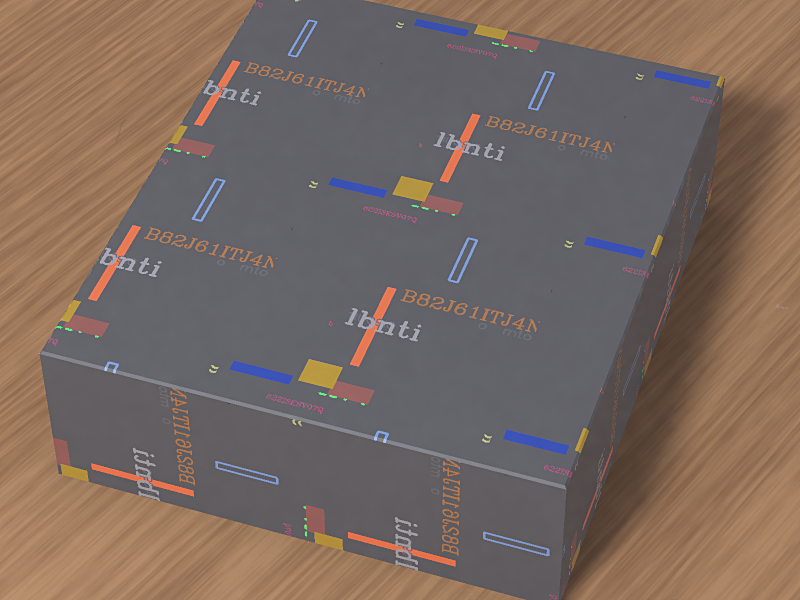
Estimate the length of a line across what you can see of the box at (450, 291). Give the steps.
Physical size ≈ 18.1 cm
Edge pixels: (131, 205), (654, 346)
Size in pixels = sqrt((654 - 131)^2 + (346 - 205)^2) = 542 px
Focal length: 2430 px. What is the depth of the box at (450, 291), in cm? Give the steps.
Distance from the camera = focal length * physical size / size in pixels = 2430 * 18.1 / 542 = 81.1 cm
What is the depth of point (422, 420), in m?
0.734
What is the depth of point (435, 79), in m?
0.845
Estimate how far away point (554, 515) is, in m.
0.726
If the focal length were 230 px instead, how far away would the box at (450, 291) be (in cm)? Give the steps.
Distance from the camera = focal length * physical size / size in pixels = 230 * 18.1 / 542 = 7.7 cm
